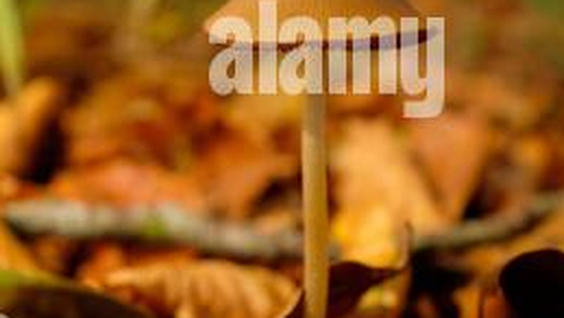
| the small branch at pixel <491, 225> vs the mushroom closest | the mushroom |
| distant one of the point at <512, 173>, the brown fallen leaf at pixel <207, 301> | the point at <512, 173> |
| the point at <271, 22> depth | 244 mm |
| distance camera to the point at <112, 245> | 320 mm |
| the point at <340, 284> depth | 277 mm |
